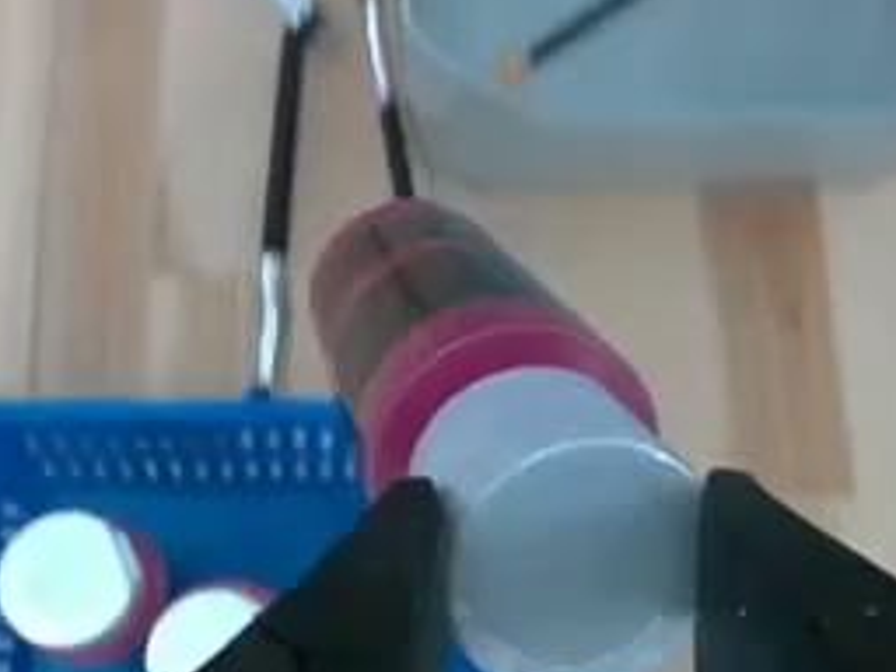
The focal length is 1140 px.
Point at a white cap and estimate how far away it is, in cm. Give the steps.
Location: (64, 561)
Edge pixels: (68, 512), (68, 649)
Apparent size = 649 - 512 = 137 px
True size: about 2.7 cm
Distance = focal length * true size / apparent size = 1140 * 2.7 / 137 = 22.5 cm
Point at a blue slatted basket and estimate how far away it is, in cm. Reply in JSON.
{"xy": [211, 474], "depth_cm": 32.2}
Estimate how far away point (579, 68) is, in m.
0.39
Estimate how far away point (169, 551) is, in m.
0.33
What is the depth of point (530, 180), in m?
0.37
